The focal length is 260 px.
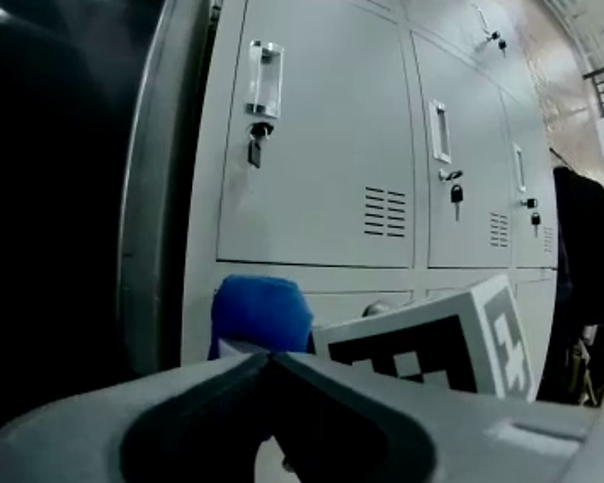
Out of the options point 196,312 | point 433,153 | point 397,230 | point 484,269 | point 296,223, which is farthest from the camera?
point 484,269

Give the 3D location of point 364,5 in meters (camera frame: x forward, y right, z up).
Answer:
(0.345, 0.119, 0.402)

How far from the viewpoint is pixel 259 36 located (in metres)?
0.274

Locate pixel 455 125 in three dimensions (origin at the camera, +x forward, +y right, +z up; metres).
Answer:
(0.401, 0.273, 0.202)

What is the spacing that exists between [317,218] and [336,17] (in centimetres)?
32.1

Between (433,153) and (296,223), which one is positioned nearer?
(296,223)

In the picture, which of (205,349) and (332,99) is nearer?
(205,349)

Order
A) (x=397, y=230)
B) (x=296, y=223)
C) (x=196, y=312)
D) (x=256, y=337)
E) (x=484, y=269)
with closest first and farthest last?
(x=256, y=337)
(x=196, y=312)
(x=296, y=223)
(x=397, y=230)
(x=484, y=269)

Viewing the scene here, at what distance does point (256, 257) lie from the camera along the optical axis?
267mm

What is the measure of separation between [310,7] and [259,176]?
0.946ft

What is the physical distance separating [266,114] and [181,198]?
0.136m

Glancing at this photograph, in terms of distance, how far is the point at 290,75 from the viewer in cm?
28.8

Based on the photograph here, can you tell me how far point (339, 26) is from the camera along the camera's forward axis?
0.321 meters

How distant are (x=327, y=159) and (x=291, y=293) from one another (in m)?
0.175

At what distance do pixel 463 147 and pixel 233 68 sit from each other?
394 mm

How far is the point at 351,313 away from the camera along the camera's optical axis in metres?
0.309

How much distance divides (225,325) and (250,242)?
99 millimetres

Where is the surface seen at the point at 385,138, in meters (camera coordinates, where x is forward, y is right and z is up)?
(0.337, 0.117, 0.141)

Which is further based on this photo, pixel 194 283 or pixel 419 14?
pixel 419 14

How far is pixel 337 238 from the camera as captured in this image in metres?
0.304

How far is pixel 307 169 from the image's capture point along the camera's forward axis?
0.291 metres

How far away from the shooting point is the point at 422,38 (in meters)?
0.392

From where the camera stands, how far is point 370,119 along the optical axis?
329 mm
